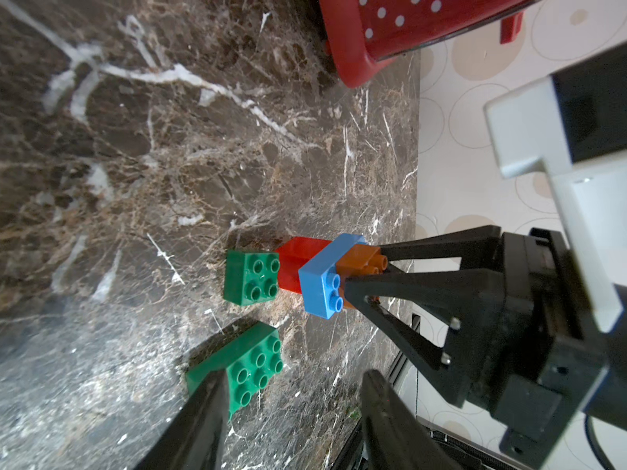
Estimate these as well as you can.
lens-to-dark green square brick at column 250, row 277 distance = 16.7 centimetres
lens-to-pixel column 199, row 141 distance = 15.0 centimetres
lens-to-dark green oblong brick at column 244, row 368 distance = 16.3 centimetres
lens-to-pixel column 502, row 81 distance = 49.5 centimetres
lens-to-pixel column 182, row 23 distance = 13.6 centimetres
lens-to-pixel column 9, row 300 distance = 9.0 centimetres
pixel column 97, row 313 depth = 11.4 centimetres
